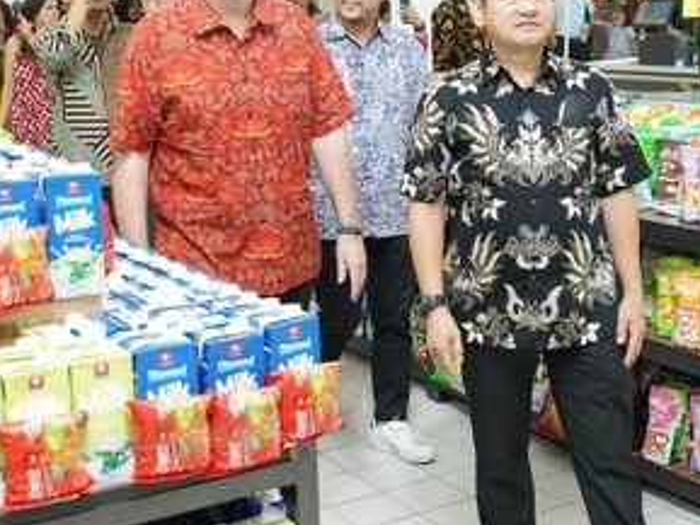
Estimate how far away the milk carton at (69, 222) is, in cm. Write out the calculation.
Endpoints: (69, 164), (79, 296)
Physical size ~ 25.5 cm
Size in pixels = sqrt((79 - 69)**2 + (296 - 164)**2) = 132 px
Focal length ~ 1260 px
Depth = focal length * physical size / size in pixels = 1260 * 25.5 / 132 = 243.4 cm
